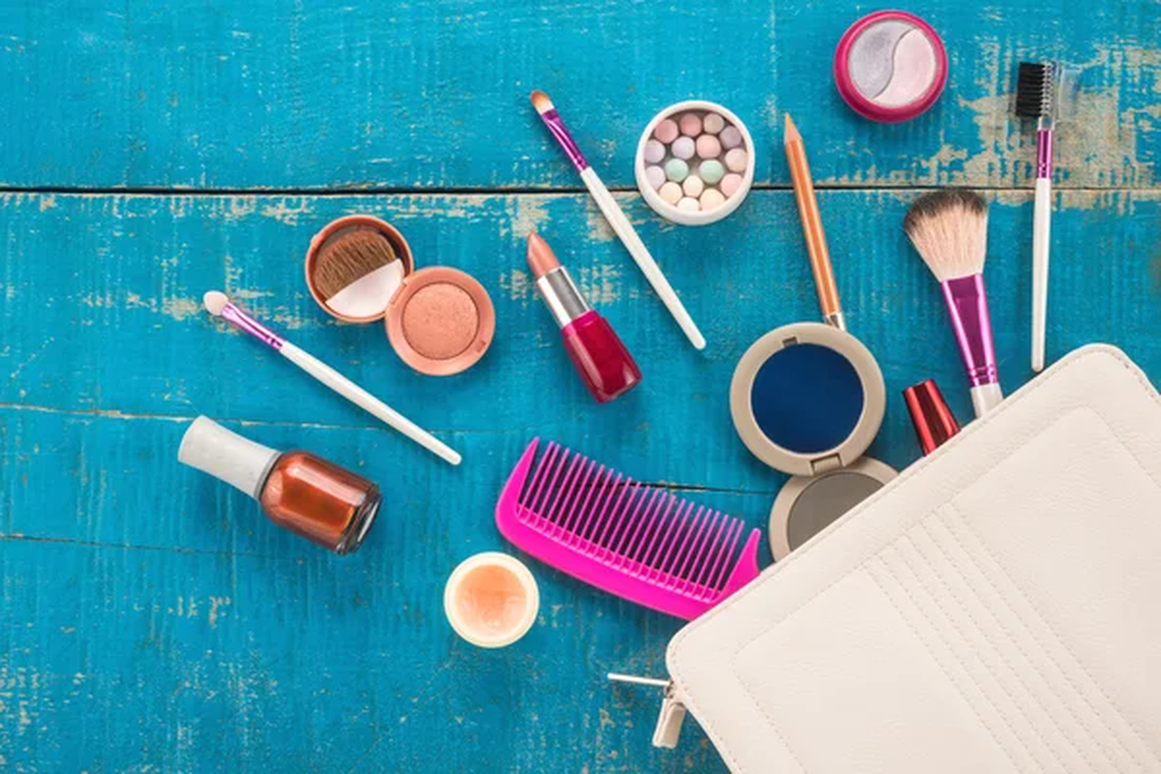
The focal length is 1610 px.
(1) In the real world, how wide is the eyeshadow brush at (327, 376)? Answer in a sentence.
Solution: A grasp on the eyeshadow brush at (327, 376) requires a jaw opening of about 7 millimeters.
(2) In the real world, how wide is the round powder container at (811, 424)? Answer in a sentence.
Solution: A grasp on the round powder container at (811, 424) requires a jaw opening of about 58 millimeters.
(3) In the real world, how wide is the orange wooden pencil? Answer in a sentence.
Solution: A grasp on the orange wooden pencil requires a jaw opening of about 7 millimeters.
(4) In the real world, how wide is the angled eyeliner brush at (618, 219)? Answer in a sentence.
Solution: A grasp on the angled eyeliner brush at (618, 219) requires a jaw opening of about 7 millimeters.
(5) How long is the eyeshadow brush at (327, 376) at its longest point? Answer in a sentence.
Solution: The span of the eyeshadow brush at (327, 376) along its longest direction is 125 millimeters.
(6) Can u tell how long the pink comb is
Answer in a sentence.
Solution: A ruler laid along the pink comb would read about 108 millimeters.
(7) In the real world, how long is the angled eyeliner brush at (618, 219)? Answer in a sentence.
Solution: The maximum extent of the angled eyeliner brush at (618, 219) is roughly 127 millimeters.
(8) Could you tell me how far apart the eyeshadow brush at (327, 376) and the round powder container at (811, 424) really are? Answer in a sentence.
Solution: The straight-line distance between the eyeshadow brush at (327, 376) and the round powder container at (811, 424) is 199 millimeters.
